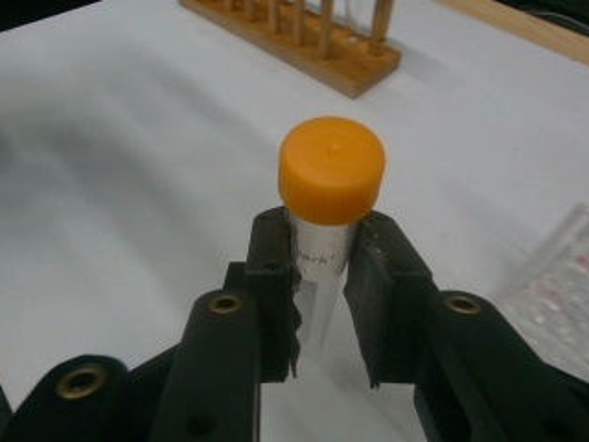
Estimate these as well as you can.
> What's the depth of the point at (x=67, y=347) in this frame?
0.205 meters.
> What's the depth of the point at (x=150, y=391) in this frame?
0.064 meters.
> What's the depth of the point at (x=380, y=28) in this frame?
0.331 meters.
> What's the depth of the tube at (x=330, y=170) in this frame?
0.064 meters.
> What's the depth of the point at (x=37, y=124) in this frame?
0.307 meters.
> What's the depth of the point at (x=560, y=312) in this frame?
0.154 meters.
